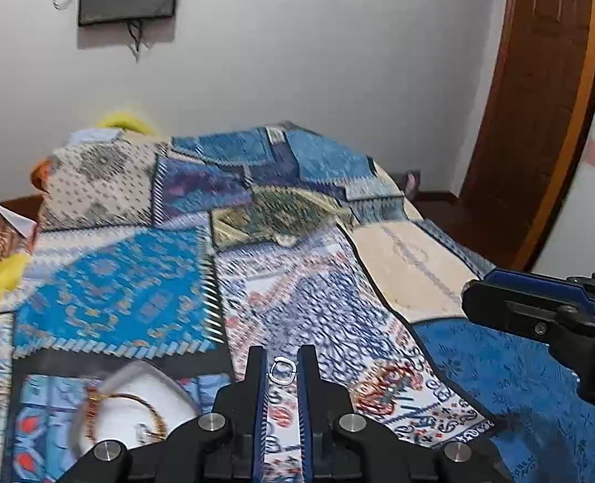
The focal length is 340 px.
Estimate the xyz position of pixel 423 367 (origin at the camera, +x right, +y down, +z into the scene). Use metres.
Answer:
(0.103, 0.100, 0.249)

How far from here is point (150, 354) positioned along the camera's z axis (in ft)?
0.900

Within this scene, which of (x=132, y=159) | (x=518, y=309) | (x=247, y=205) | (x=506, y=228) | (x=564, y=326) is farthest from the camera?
(x=506, y=228)

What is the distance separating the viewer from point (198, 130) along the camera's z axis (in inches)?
56.92

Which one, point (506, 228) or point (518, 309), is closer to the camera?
point (518, 309)

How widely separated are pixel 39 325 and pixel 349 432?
12.46 inches

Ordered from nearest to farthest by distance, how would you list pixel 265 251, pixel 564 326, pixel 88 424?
pixel 564 326
pixel 88 424
pixel 265 251

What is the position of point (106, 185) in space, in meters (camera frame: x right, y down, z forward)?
(-0.347, -0.109, 0.550)

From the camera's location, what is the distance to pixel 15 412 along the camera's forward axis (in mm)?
182

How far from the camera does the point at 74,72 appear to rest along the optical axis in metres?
1.058

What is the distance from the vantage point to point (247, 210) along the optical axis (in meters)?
0.544

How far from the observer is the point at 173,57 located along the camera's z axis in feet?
3.990

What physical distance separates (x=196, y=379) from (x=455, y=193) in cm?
242.7

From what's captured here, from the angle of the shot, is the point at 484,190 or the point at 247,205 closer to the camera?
the point at 247,205

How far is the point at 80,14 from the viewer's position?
2.913 feet

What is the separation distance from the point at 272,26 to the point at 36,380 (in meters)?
1.532

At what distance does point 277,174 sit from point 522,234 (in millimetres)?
1619

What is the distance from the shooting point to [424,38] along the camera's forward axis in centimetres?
156.4

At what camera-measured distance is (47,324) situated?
25.1 cm

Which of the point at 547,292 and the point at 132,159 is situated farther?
the point at 132,159

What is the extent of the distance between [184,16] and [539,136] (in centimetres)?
187.2

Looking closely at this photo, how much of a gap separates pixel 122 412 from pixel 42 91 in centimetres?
146.8

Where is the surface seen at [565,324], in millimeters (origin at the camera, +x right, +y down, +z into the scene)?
(95, 26, 89)
